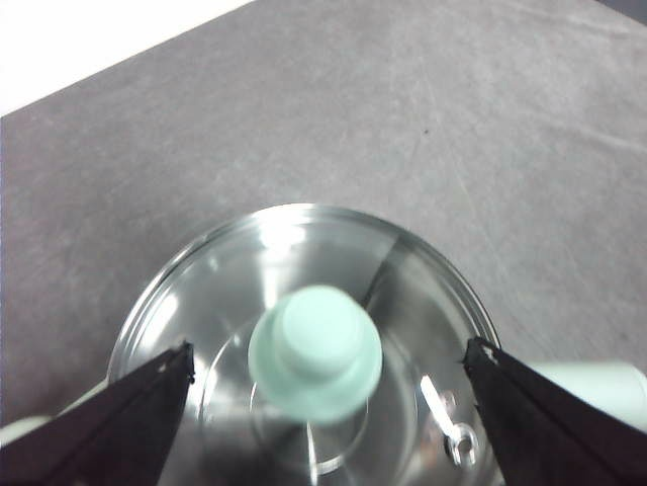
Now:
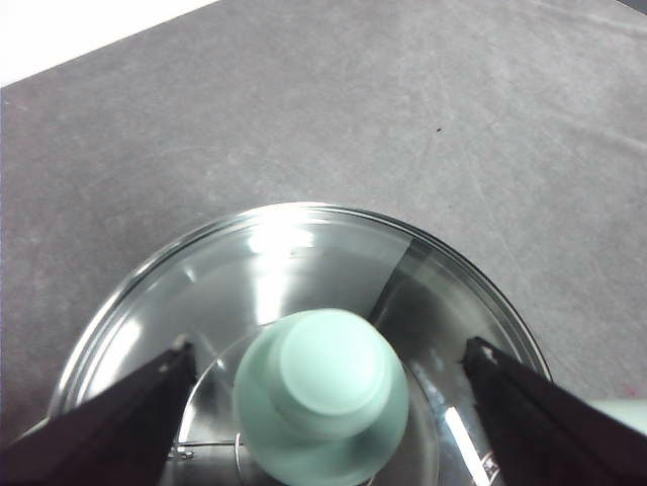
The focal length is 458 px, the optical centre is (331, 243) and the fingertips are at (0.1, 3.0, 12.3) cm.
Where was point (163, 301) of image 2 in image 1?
[194, 284]
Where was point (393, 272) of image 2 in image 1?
[381, 265]
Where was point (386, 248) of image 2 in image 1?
[375, 244]
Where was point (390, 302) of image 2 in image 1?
[380, 289]
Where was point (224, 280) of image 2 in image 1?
[240, 270]
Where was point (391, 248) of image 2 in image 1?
[379, 244]
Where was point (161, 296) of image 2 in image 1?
[192, 279]
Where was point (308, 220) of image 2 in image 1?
[306, 220]
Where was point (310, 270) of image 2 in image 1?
[310, 262]
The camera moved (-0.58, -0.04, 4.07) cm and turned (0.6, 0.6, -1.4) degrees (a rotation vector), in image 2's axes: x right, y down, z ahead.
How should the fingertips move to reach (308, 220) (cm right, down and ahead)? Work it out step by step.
Same point in image 1: (306, 220)
Lens distortion: small
Without the rotation = (306, 220) rotated by (-0.6, -0.6, 1.4) degrees = (302, 224)
Shift in x = 302 - 308 = -6 px, too small to triangulate
Depth ≈ 18.6 cm
Right of the camera = (x - centre x) · depth / focal length = (308 - 331) · 18.6 / 458 = -0.9 cm
Down from the camera = (y - centre y) · depth / focal length = (220 - 243) · 18.6 / 458 = -0.9 cm
Offset = (right, down, depth) - fingertips = (-0.9, -0.9, 18.6) - (0.1, 3.0, 12.3) = (-1.0, -3.9, 6.3) cm
Is that point where the fingertips would close? no
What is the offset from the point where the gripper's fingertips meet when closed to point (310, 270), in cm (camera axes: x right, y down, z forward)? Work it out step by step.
Same point in image 1: (310, 262)
Lens distortion: small
Without the rotation = (310, 262) rotated by (-0.6, -0.6, 1.4) degrees = (305, 266)
Shift in x = 305 - 310 = -5 px, too small to triangulate
Depth ≈ 18.9 cm
Right of the camera = (x - centre x) · depth / focal length = (310 - 331) · 18.9 / 458 = -0.9 cm
Down from the camera = (y - centre y) · depth / focal length = (270 - 243) · 18.9 / 458 = 1.1 cm
Offset = (right, down, depth) - fingertips = (-0.9, 1.1, 18.9) - (0.1, 3.0, 12.3) = (-1.0, -1.9, 6.6) cm
Is that point where the fingertips would close? no
